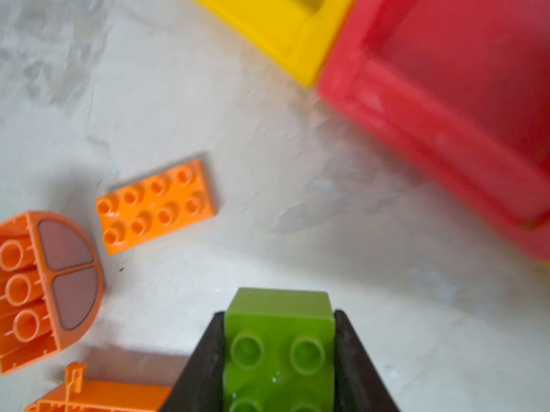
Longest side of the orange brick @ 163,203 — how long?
2.5 in.
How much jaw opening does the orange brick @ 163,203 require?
1.2 in.
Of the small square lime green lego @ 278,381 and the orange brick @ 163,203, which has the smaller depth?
The small square lime green lego.
